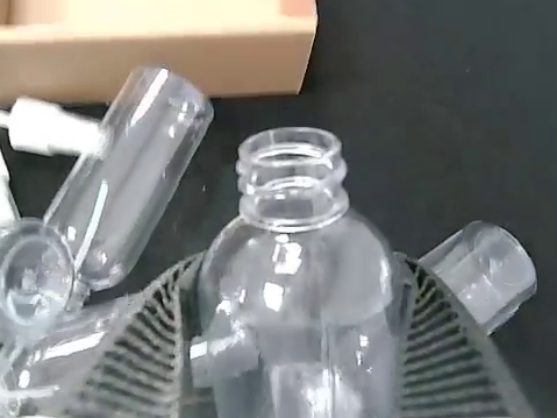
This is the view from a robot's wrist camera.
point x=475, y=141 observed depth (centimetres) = 27.8
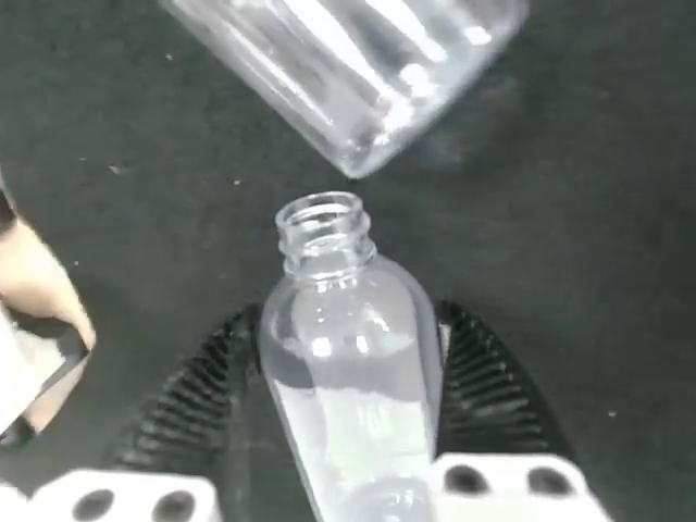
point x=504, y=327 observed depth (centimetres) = 13.9
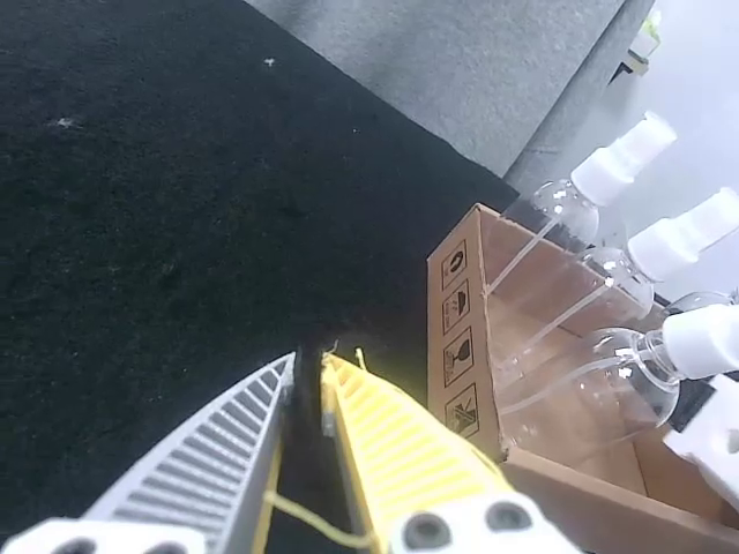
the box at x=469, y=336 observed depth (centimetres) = 25.1
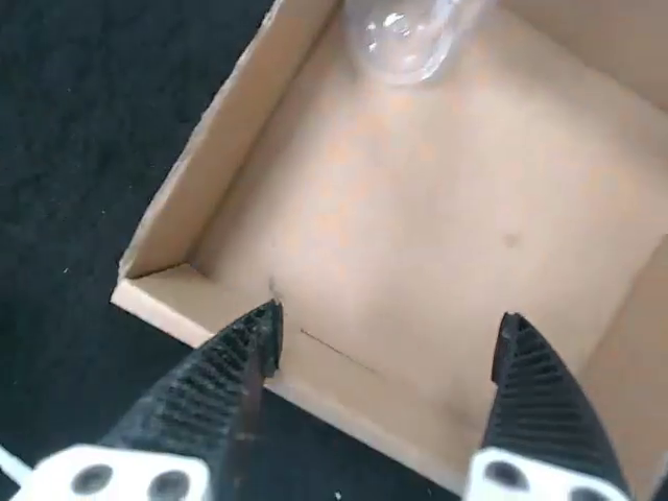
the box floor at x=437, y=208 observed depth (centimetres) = 18.4
